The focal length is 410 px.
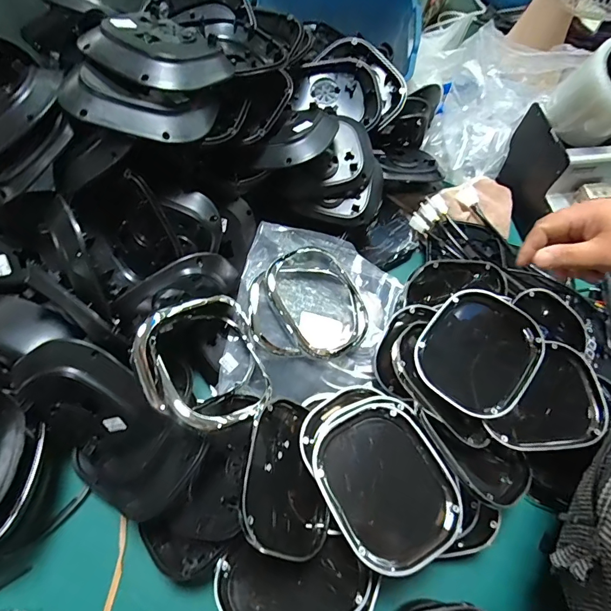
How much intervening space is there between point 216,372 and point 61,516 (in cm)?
22.9

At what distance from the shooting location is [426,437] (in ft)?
1.365

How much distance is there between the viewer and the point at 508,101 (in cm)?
62.2

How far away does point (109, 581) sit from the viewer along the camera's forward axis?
0.430m

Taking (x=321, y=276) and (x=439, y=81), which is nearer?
(x=321, y=276)

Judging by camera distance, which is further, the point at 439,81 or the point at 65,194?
the point at 439,81

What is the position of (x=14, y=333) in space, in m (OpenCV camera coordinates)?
(-0.295, 0.029, 0.411)

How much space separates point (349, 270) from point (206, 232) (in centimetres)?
20.2

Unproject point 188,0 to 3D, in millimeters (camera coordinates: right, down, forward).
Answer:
(-157, -406, 541)

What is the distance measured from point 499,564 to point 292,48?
2.324ft

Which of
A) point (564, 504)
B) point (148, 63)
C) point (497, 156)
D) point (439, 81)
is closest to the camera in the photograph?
point (148, 63)

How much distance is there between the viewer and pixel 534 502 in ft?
1.608

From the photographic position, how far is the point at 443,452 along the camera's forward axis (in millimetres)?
408

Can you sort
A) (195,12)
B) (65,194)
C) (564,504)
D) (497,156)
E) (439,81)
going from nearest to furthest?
(65,194), (564,504), (195,12), (497,156), (439,81)

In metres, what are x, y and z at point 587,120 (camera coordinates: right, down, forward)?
(0.384, -0.252, 0.552)

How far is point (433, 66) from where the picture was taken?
2.299 feet

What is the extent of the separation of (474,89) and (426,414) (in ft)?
1.759

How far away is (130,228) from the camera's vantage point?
0.455 metres

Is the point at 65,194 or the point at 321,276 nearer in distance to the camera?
the point at 65,194

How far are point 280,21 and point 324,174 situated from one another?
23.5 cm

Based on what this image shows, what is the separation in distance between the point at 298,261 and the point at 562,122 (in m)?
0.427

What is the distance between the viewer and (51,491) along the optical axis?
465 millimetres

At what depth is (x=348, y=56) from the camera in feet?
1.936
